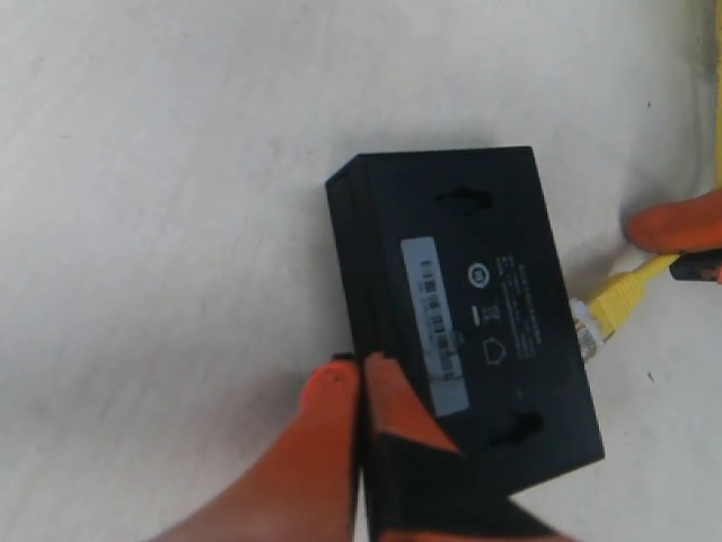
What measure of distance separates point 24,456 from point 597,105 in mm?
186

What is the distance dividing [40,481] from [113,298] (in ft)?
0.115

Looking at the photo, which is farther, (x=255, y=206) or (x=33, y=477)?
(x=255, y=206)

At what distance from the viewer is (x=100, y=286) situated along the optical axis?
113 millimetres

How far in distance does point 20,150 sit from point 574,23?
171mm

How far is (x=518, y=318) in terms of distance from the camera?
12.8cm

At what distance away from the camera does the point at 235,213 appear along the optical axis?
127 millimetres

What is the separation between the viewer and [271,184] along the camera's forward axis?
5.22 inches

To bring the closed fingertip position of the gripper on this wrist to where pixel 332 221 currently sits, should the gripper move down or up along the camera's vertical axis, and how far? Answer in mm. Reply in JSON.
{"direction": "up", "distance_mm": 38}

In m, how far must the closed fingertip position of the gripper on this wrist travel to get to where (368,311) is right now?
0.018

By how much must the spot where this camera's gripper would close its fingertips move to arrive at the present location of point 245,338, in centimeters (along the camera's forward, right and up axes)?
(0.3, -2.7, 1.2)

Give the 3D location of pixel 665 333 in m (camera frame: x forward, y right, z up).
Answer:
(0.180, 0.098, -0.028)

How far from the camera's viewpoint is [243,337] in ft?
0.402

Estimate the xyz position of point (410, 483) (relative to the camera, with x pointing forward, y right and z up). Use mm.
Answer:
(72, 7, -30)

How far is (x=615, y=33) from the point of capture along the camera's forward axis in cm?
20.0

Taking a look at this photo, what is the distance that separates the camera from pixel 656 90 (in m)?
0.204

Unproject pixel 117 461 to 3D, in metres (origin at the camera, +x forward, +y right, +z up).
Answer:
(0.108, -0.046, -0.041)

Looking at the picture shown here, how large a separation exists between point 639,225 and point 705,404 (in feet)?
0.204

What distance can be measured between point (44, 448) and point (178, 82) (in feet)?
0.264

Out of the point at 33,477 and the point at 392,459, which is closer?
the point at 392,459

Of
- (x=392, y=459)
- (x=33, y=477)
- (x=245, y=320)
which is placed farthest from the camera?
(x=245, y=320)

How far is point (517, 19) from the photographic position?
18.0cm

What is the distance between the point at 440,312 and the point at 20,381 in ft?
0.271

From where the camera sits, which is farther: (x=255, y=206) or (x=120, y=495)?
(x=255, y=206)

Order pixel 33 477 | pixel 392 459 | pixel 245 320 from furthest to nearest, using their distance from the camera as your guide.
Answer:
pixel 245 320, pixel 33 477, pixel 392 459

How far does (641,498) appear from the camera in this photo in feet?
0.532

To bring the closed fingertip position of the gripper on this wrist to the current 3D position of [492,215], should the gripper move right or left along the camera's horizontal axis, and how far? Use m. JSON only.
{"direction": "right", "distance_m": 0.030}
